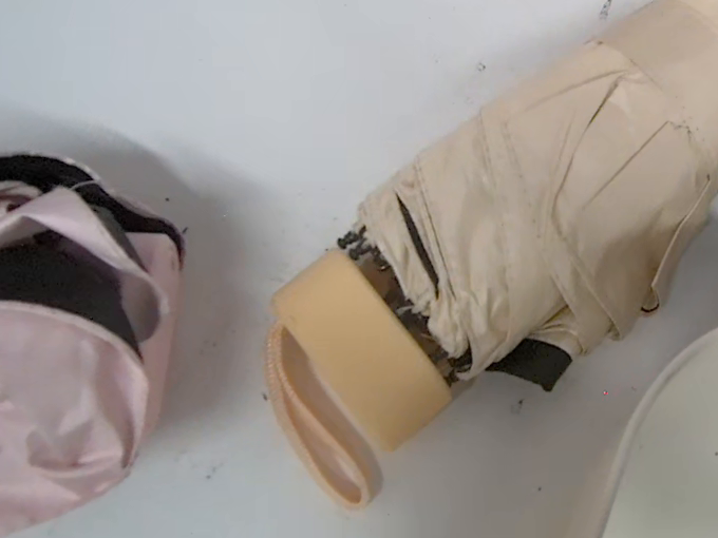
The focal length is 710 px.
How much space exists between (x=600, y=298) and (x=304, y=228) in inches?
3.84

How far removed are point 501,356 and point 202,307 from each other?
9.0cm

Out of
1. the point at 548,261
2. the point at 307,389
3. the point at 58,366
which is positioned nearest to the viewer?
the point at 58,366

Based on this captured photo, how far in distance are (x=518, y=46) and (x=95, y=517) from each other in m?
0.19

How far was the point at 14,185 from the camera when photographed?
21.0 cm

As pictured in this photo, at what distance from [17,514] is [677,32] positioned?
207 mm

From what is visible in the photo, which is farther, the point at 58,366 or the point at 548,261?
the point at 548,261

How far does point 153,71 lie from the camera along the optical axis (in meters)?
0.27

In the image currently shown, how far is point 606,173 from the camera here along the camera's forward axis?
7.82 inches

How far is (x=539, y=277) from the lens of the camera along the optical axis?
201mm

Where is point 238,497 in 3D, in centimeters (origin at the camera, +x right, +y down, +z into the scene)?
(-2.8, 5.8, 22.0)

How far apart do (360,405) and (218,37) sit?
0.14 m

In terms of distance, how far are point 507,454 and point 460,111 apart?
0.375 feet

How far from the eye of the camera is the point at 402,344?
0.20 m

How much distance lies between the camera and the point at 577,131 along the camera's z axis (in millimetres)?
202

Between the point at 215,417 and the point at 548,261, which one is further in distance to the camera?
the point at 215,417

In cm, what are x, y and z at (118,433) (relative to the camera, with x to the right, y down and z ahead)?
(-4.7, 3.2, 18.1)

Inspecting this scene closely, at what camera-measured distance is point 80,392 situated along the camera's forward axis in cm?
17.9

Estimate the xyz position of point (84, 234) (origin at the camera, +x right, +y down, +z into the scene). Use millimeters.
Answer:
(-54, -8, 181)

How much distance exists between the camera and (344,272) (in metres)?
0.21

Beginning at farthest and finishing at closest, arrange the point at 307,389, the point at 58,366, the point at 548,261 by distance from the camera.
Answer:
the point at 307,389 > the point at 548,261 > the point at 58,366

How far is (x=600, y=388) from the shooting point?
0.723ft
